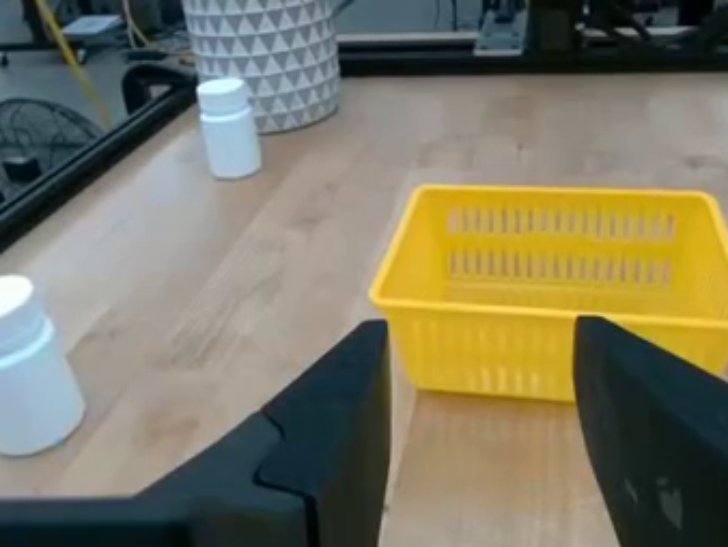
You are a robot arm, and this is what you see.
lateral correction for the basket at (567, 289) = Right
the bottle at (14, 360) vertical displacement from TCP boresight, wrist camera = 9.7 centimeters down
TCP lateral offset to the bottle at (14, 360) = 17.5 centimeters to the left
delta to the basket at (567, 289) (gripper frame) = 7.1 centimeters to the right, 10.7 centimeters down, 24.0 centimeters forward
